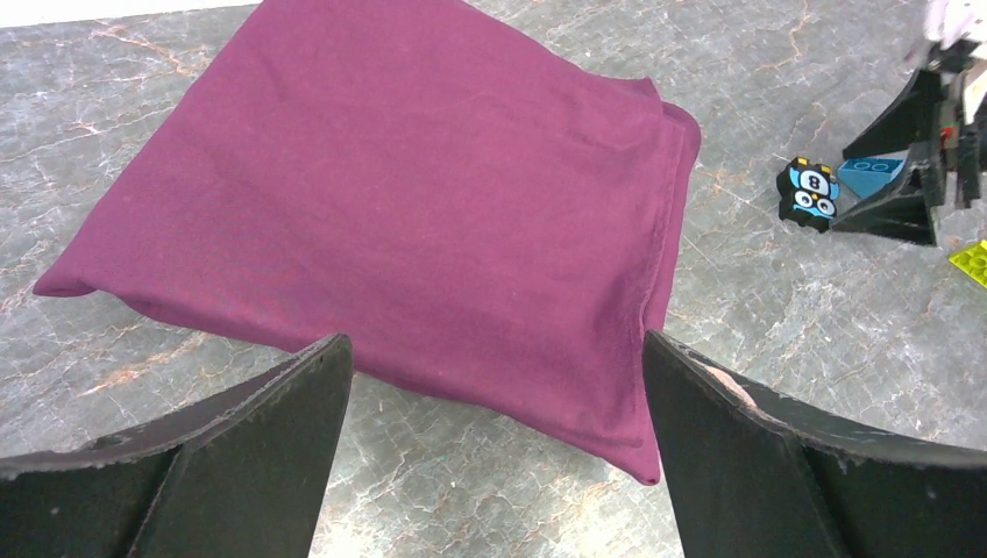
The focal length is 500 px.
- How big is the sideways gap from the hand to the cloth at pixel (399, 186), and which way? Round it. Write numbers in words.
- Seven centimetres left
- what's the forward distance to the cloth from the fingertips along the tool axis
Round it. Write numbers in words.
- Nineteen centimetres
